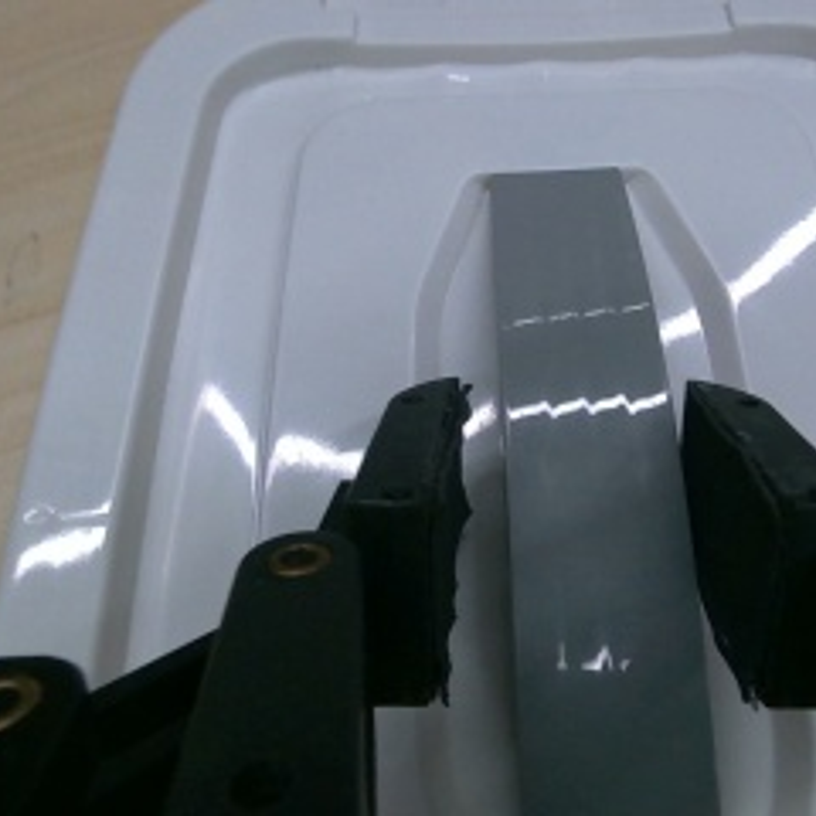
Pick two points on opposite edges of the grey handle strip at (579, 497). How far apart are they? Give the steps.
Real size: about 2.2 cm
Endpoints: (506, 504), (682, 488)
Apparent size = sqrt((682 - 506)^2 + (504 - 488)^2) = 177 px
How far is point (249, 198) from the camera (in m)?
0.144
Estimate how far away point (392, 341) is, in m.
0.133
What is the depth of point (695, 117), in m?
0.151
